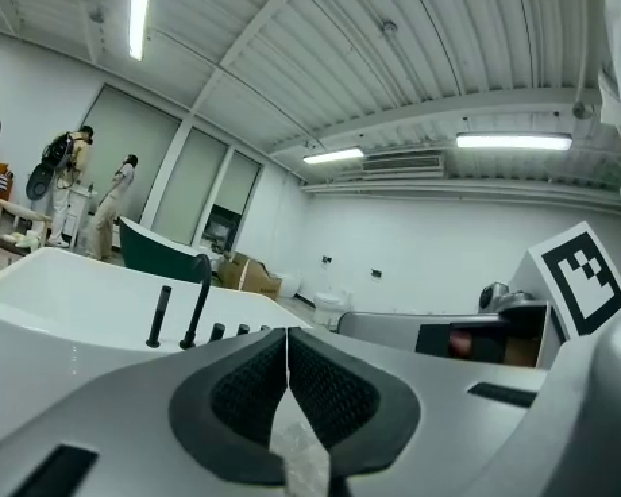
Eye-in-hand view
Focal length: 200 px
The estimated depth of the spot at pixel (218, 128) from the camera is 3.33 m.
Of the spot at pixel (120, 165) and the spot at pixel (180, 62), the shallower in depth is the spot at pixel (180, 62).
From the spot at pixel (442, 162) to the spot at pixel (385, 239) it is 1.60 m.
